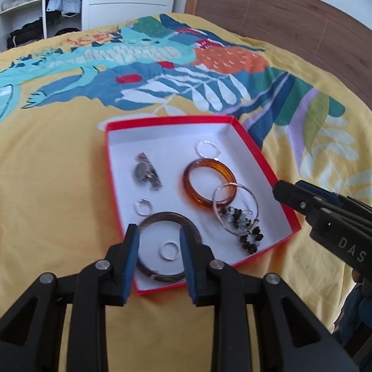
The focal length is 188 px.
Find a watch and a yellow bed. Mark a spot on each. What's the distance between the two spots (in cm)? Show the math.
Watch: at (145, 172), depth ≈ 23.5 cm
Yellow bed: at (24, 158), depth ≈ 22.7 cm
Offset in the image plane ≈ 18.5 cm
Depth offset = 23.5 - 22.7 = 0.8 cm
Total distance = √(offset in the image plane² + depth offset²) = √(18.5² + 0.8²) = 18.5 cm
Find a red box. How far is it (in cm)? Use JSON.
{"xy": [257, 153], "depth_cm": 24.7}
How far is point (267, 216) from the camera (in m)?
0.215
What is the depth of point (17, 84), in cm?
36.1
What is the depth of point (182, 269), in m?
0.176
